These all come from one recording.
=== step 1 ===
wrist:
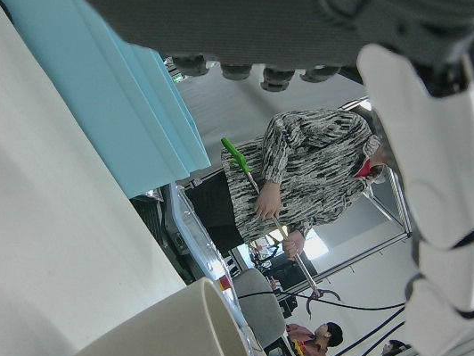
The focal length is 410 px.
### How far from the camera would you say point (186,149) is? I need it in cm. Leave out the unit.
52

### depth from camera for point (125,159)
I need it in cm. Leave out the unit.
47

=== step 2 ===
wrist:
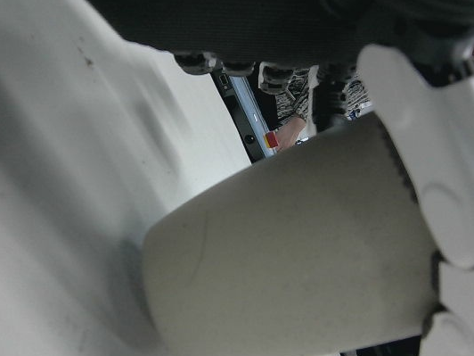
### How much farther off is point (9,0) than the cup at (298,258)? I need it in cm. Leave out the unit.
3

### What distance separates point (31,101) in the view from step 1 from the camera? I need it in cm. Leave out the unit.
36

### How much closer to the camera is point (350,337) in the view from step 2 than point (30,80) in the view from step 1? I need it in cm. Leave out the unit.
27

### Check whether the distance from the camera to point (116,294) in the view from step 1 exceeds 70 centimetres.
no

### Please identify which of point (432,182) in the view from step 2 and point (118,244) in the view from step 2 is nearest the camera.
point (432,182) in the view from step 2

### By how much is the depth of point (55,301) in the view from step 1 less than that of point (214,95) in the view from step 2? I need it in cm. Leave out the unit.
24

